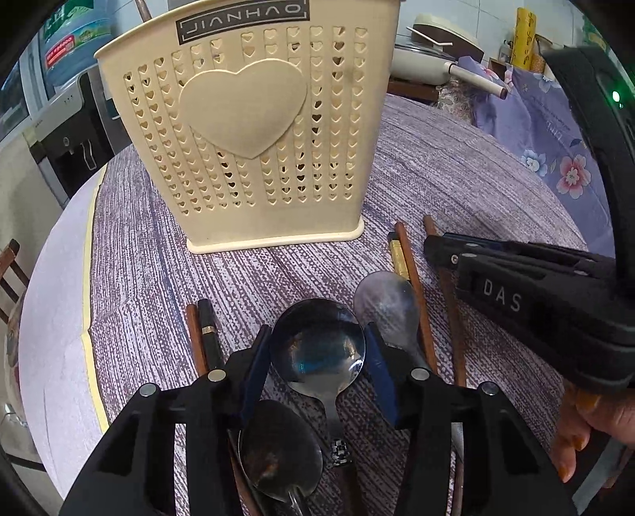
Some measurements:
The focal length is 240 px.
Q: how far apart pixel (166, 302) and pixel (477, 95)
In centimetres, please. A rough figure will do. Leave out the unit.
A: 83
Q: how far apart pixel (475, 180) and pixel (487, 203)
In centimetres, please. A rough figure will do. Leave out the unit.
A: 4
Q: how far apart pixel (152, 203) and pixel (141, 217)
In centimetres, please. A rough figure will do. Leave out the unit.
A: 2
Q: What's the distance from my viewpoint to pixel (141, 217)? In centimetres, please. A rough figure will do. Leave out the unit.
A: 19
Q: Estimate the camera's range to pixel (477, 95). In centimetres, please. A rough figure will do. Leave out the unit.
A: 46
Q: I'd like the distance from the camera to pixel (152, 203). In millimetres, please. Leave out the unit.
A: 200
